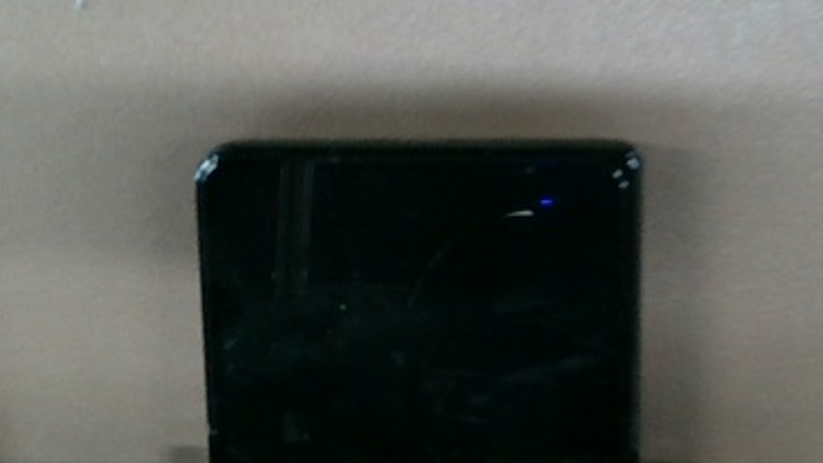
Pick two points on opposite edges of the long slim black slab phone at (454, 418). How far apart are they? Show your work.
Physical size ≈ 6.7 cm
Edges: (207, 418), (637, 418)
Size in the image = 637 − 207 = 430 px
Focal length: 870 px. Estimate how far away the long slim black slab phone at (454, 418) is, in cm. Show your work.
Depth = focal length × physical size ÷ size in the image = 870 × 6.7 ÷ 430 = 13.6 cm
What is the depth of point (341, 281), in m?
0.130
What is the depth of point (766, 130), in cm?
13.7
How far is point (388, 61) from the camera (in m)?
0.140
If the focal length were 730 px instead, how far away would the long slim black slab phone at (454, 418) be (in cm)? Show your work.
Depth = focal length × physical size ÷ size in the image = 730 × 6.7 ÷ 430 = 11.4 cm
